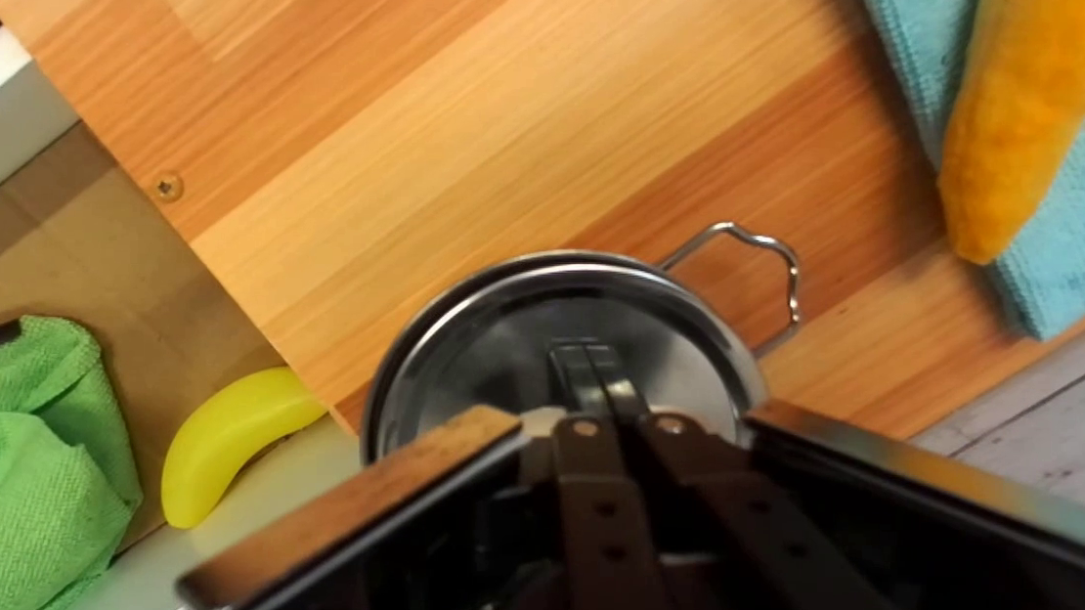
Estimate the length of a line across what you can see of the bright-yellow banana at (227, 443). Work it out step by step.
True size ≈ 3.1 cm
Edge pixels: (196, 408), (246, 465)
Size in pixels = √((246 - 196)² + (465 - 408)²) = 76 px
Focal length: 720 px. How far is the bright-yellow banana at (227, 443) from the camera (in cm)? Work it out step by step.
Depth = focal length · true size / size in pixels = 720 · 3.1 / 76 = 29.4 cm
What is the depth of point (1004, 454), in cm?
19.1
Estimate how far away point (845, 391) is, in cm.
21.0
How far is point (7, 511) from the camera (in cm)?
25.6
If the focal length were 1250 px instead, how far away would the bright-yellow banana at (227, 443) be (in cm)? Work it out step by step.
Depth = focal length · true size / size in pixels = 1250 · 3.1 / 76 = 51.0 cm
